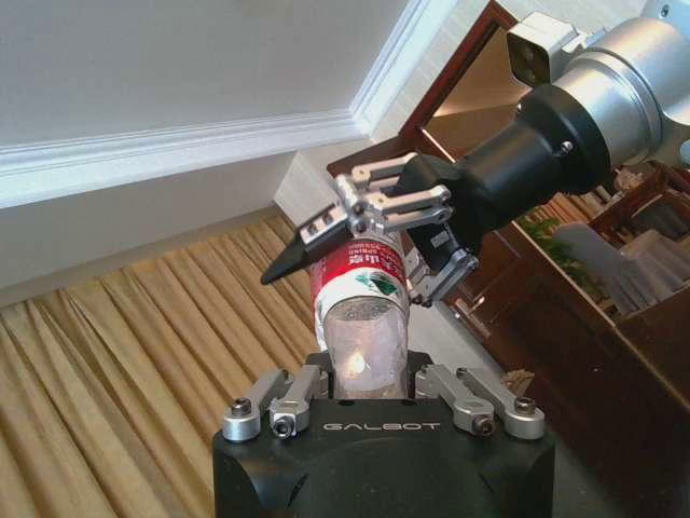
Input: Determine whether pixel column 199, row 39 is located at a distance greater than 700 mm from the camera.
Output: Yes
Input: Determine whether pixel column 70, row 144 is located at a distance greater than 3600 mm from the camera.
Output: No
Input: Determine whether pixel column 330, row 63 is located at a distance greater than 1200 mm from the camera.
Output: Yes
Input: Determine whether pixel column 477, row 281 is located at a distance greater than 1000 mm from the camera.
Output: Yes
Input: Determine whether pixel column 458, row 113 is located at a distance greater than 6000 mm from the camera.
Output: No
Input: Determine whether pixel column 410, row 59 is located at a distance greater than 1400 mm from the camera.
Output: Yes
